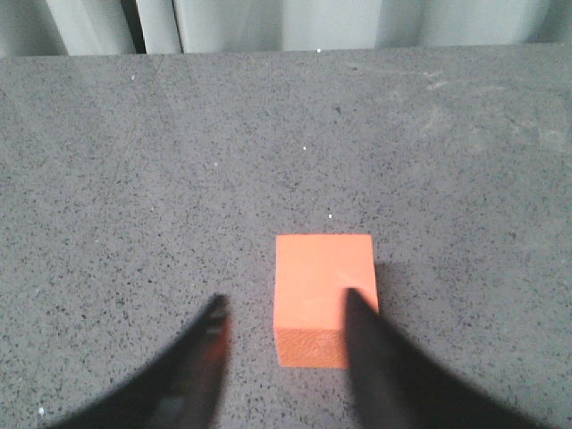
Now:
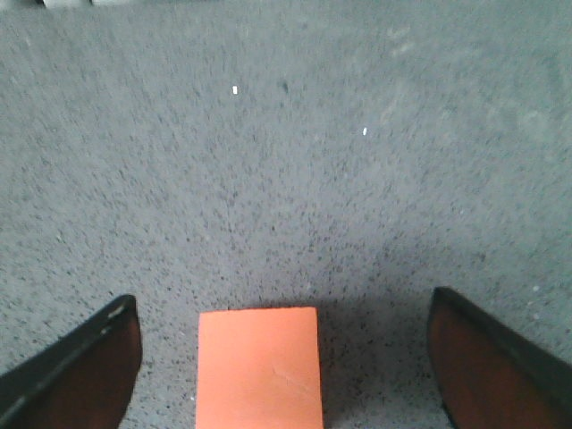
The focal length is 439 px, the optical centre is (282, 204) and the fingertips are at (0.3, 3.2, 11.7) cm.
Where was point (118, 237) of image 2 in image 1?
[200, 211]
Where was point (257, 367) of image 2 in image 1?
[324, 272]
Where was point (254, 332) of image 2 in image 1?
[321, 249]
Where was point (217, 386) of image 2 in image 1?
[291, 284]
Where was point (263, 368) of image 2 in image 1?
[328, 274]
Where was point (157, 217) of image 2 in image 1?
[232, 198]
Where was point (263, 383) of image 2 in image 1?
[328, 284]
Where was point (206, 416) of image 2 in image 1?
[282, 304]
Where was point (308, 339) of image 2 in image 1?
[365, 255]
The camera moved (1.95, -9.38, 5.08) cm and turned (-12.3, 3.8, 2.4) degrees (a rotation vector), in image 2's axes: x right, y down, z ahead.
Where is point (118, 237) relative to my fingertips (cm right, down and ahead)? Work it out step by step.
Same point in image 1: (200, 211)
Lens distortion: small
Corrected for the turn = (200, 211) rotated by (12.3, -3.8, -2.4) degrees = (166, 119)
Shift in y = 119 - 237 = -118 px
Pixels from centre = 119 - 204 = -85 px
Depth = (focal length * move down - pixels from centre * move ahead) / shift = (439 * (-9.38) - (-85) * 5.08) / (-118) = (-4117.82 - (-431.8)) / (-118) = -3686.02 / (-118) = 31.2 cm
Right of the camera = (x - centre x) * depth / focal length = (118 - 282) * 31.2 / 439 = -11.7 cm
Down from the camera = (y - centre y) * depth / focal length = (237 - 204) * 31.2 / 439 = 2.3 cm
From the fingertips = (right, down, depth) - fingertips = (-11.7, 2.3, 31.2) - (0.3, 3.2, 11.7) = (-12.0, -0.9, 19.5) cm
Would closing now pinch that exact spot? no
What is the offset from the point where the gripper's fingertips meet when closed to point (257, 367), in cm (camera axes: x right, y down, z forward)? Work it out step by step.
Same point in image 1: (324, 272)
Lens distortion: small
Corrected for the turn = (324, 272) rotated by (12.3, -3.8, -2.4) degrees = (295, 176)
Shift in y = 176 - 367 = -191 px
Pixels from centre = 176 - 204 = -28 px
Depth = (focal length * move down - pixels from centre * move ahead) / shift = (439 * (-9.38) - (-28) * 5.08) / (-191) = (-4117.82 - (-142.24)) / (-191) = -3975.58 / (-191) = 20.8 cm
Right of the camera = (x - centre x) * depth / focal length = (257 - 282) * 20.8 / 439 = -1.2 cm
Down from the camera = (y - centre y) * depth / focal length = (367 - 204) * 20.8 / 439 = 7.7 cm
From the fingertips = (right, down, depth) - fingertips = (-1.2, 7.7, 20.8) - (0.3, 3.2, 11.7) = (-1.5, 4.5, 9.1) cm
Would closing now pinch that exact spot? no
